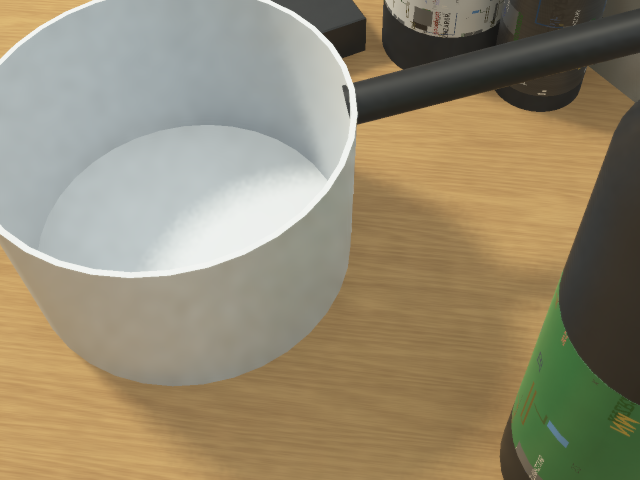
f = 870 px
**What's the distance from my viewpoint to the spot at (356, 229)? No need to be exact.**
21 inches.

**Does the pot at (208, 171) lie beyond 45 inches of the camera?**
No.

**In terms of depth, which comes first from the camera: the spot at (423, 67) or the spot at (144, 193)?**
The spot at (423, 67).

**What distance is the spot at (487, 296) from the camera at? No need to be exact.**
20 inches.

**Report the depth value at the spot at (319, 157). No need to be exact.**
22 inches.

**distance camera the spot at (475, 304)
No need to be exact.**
20 inches.

